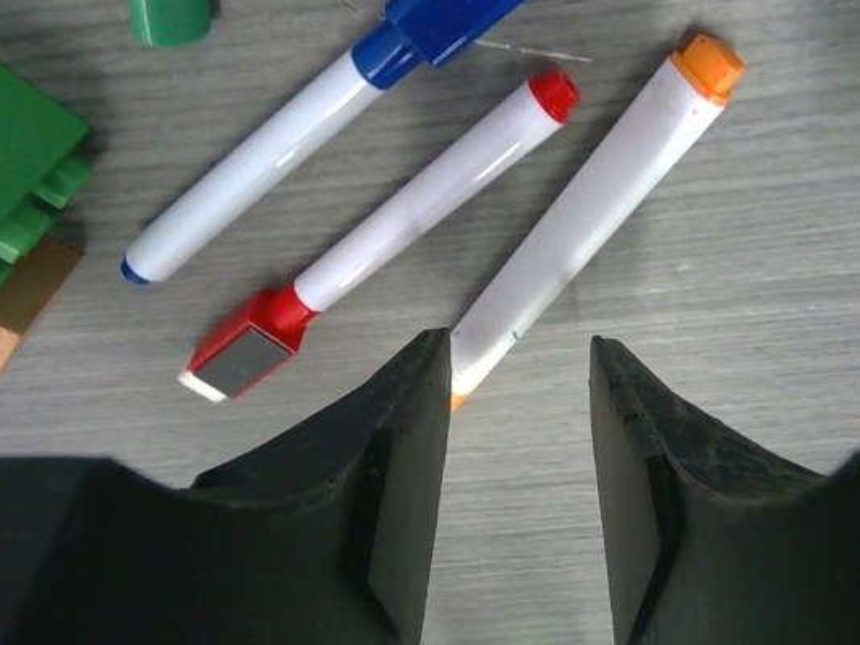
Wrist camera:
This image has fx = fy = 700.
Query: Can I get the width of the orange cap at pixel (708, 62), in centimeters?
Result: 1
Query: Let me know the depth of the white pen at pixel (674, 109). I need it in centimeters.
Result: 12
